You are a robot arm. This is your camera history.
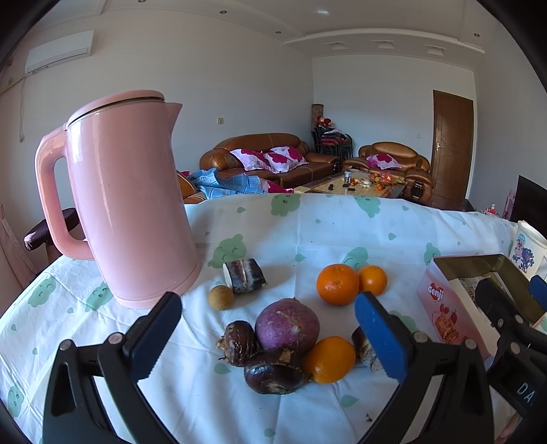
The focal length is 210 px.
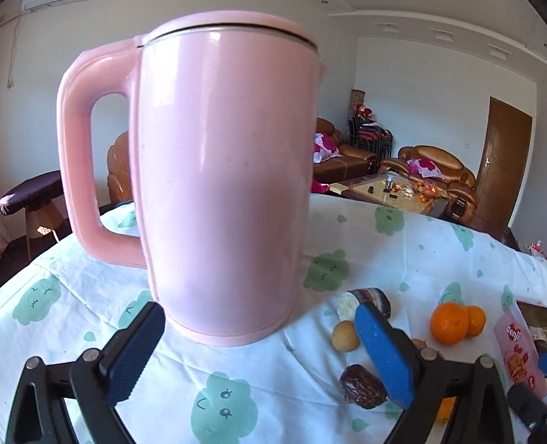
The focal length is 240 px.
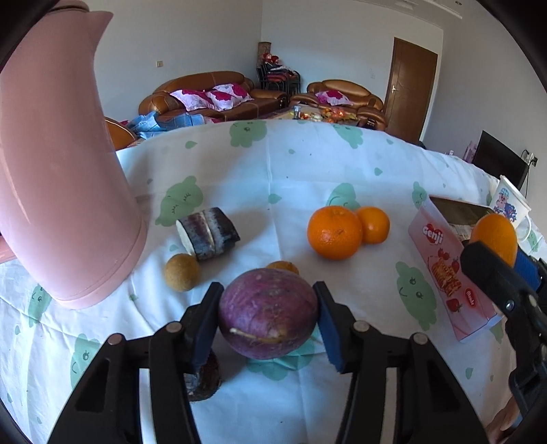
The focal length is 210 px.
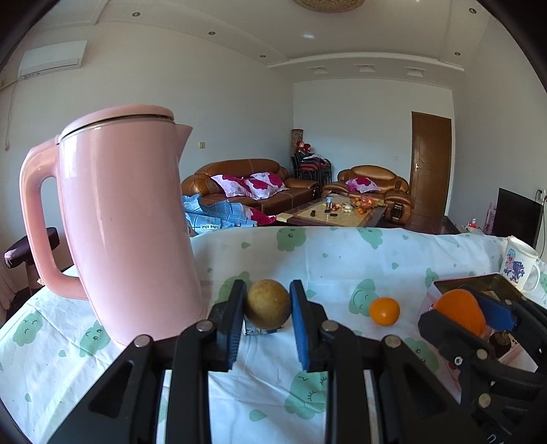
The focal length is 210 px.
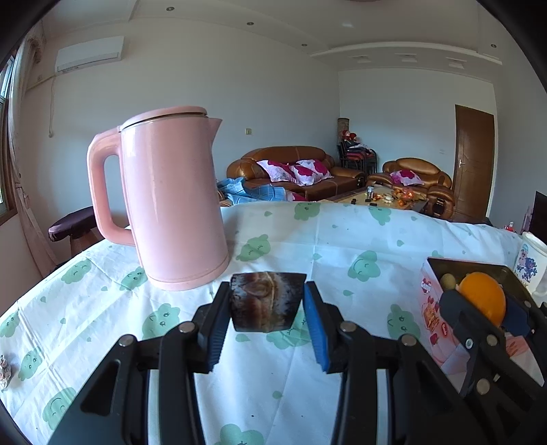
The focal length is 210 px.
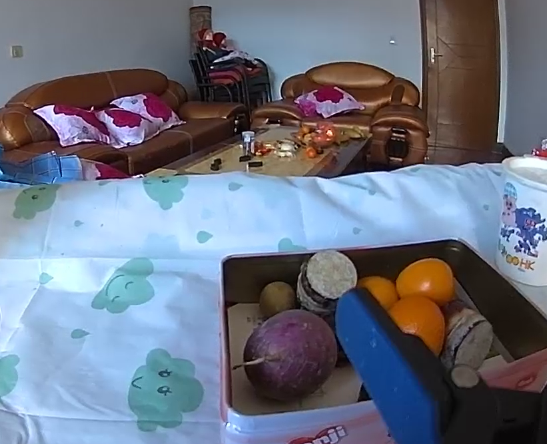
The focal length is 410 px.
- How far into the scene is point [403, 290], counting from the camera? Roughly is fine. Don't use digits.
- Twenty-seven centimetres.
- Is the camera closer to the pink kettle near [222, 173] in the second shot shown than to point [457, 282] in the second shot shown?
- Yes.
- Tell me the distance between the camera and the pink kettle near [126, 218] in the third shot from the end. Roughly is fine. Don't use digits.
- Fourteen centimetres.
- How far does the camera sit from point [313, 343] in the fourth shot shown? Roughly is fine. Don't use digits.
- Seven centimetres.
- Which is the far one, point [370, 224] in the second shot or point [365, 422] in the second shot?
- Point [370, 224] in the second shot.
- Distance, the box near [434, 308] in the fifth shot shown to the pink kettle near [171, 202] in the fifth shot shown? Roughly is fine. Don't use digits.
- Thirty-two centimetres.
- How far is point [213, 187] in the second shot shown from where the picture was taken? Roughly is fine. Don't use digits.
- Thirteen centimetres.
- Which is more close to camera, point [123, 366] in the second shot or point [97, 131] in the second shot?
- Point [123, 366] in the second shot.
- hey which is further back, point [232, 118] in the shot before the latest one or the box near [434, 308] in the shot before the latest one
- Point [232, 118] in the shot before the latest one.
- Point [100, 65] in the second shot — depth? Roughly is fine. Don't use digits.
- Nine centimetres.
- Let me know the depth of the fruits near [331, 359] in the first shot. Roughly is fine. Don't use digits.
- Twelve centimetres.
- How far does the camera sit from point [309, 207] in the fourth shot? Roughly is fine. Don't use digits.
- One hundred ninety-eight centimetres.
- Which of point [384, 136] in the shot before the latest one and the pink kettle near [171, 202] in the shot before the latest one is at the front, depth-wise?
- The pink kettle near [171, 202] in the shot before the latest one.
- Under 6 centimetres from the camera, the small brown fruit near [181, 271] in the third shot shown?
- No.
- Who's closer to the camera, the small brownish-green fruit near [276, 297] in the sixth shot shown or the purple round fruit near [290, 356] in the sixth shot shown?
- The purple round fruit.
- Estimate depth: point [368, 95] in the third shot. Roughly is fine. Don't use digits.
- Two hundred seventy-six centimetres.
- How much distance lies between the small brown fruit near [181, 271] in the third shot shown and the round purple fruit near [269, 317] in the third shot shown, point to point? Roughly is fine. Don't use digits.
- Eight centimetres.
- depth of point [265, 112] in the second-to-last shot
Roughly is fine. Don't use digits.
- Two hundred seventy-eight centimetres.
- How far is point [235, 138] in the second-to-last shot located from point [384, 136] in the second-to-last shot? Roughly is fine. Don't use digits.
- Three hundred four centimetres.
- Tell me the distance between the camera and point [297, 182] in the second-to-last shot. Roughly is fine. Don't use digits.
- Two hundred forty-nine centimetres.
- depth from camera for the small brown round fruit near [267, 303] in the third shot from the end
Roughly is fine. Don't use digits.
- Ten centimetres.
